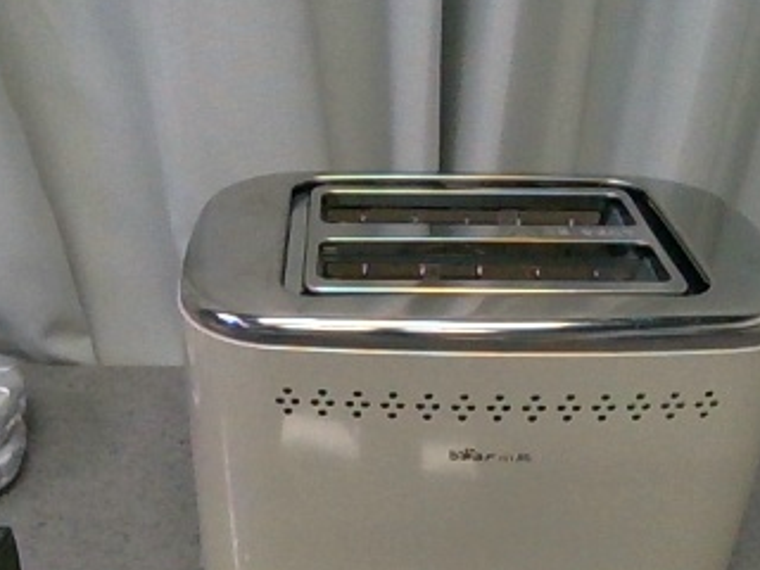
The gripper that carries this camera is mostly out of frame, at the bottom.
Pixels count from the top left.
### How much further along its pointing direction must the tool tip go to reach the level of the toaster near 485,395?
21.9cm

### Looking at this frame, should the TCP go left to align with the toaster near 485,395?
no

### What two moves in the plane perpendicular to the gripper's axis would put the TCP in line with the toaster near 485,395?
right by 5.5cm; down by 12.4cm

